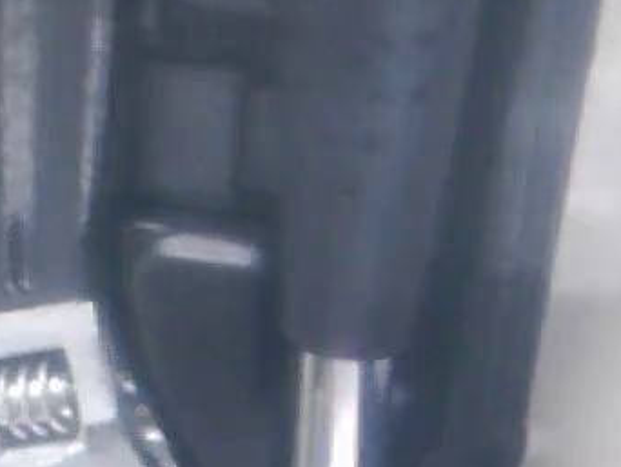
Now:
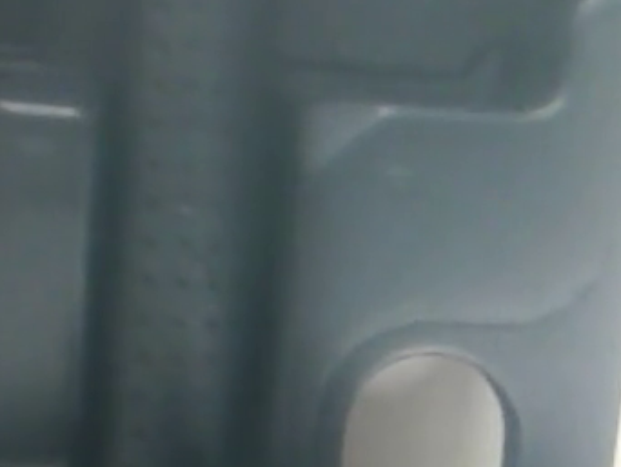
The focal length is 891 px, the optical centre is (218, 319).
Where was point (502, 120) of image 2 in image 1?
out of view
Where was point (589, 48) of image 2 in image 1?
out of view
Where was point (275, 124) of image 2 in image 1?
out of view
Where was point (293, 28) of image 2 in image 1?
out of view
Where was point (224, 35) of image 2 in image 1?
out of view
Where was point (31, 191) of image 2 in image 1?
out of view
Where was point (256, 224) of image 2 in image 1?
out of view
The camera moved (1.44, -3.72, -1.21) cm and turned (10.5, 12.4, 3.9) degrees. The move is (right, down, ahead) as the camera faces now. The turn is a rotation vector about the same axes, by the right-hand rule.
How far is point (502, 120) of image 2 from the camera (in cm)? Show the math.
In image 1: out of view, so can't triangulate
Estimated depth ≈ 11.8 cm
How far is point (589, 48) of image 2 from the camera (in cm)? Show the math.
In image 1: out of view, so can't triangulate
Estimated depth ≈ 11.8 cm
